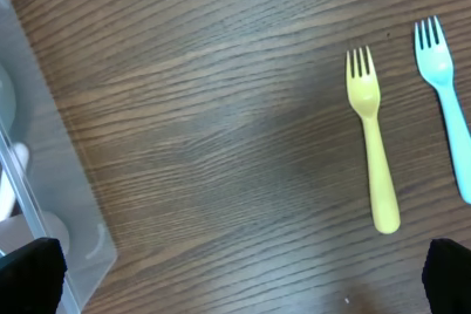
1. How far ahead of your fingertips is the yellow fork located at (x=373, y=147), counting only the way the gripper faces in mm? Digits only.
205
2. The yellow fork located at (x=373, y=147) is on the left or the right of the end effector?
right
